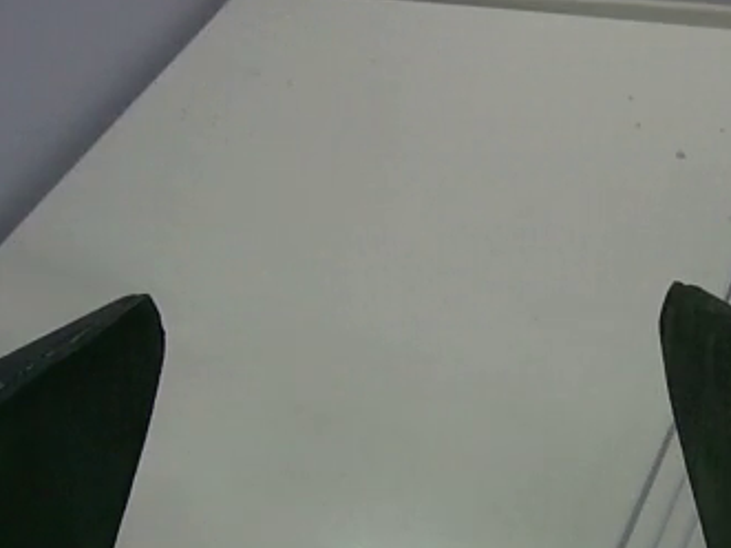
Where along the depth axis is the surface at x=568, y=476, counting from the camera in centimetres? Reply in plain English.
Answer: It's about 51.0 centimeters away.
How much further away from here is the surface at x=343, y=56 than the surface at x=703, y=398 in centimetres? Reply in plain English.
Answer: The surface at x=343, y=56 is farther by 72.4 centimeters.
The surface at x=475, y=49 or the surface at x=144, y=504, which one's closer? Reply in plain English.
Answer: The surface at x=144, y=504 sits closer.
